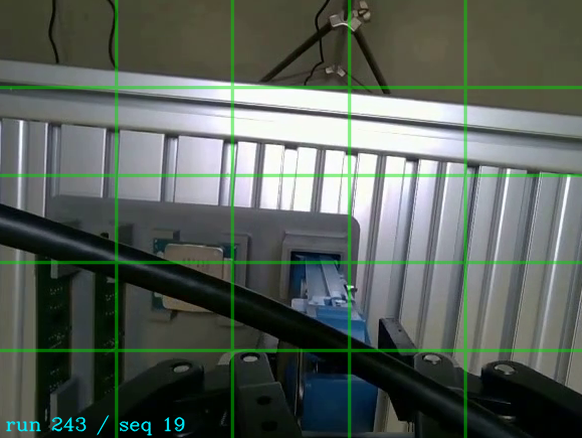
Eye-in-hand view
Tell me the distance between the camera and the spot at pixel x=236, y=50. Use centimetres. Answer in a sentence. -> The z-distance from the camera to the spot at pixel x=236, y=50 is 108.6cm.
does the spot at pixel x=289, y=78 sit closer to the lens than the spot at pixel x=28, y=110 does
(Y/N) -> N
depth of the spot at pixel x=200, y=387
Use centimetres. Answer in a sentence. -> The z-distance from the camera to the spot at pixel x=200, y=387 is 9.8cm.
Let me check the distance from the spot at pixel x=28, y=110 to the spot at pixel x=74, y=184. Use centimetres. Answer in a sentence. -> Measured in 3D, the distance from the spot at pixel x=28, y=110 to the spot at pixel x=74, y=184 is 5.7cm.
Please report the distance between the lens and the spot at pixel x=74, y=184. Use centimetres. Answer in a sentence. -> In this image, the depth of the spot at pixel x=74, y=184 is roughly 26.6cm.
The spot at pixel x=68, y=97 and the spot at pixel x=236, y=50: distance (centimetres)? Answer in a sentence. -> Taking depth into account, the spot at pixel x=68, y=97 and the spot at pixel x=236, y=50 are 90.4cm apart.
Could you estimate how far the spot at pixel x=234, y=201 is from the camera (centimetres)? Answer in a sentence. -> The spot at pixel x=234, y=201 lies at roughly 26.2cm from the camera.
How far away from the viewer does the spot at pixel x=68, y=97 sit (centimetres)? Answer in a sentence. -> The distance between the lens and the spot at pixel x=68, y=97 is 26.4cm.
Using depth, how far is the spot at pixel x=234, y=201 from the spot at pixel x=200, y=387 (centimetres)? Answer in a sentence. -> The actual distance between the spot at pixel x=234, y=201 and the spot at pixel x=200, y=387 is close to 17.3cm.
